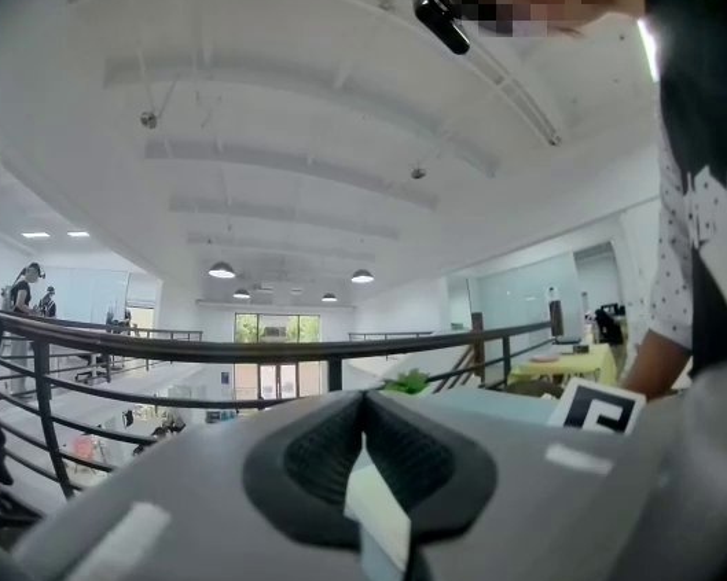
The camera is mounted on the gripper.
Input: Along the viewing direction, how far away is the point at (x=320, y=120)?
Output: 230.4 centimeters.
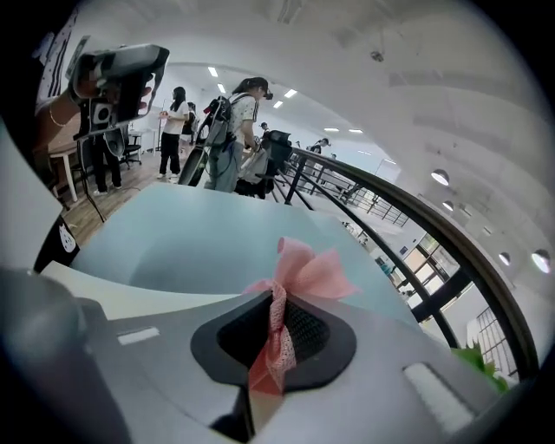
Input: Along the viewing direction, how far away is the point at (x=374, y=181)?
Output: 51.7 centimeters.
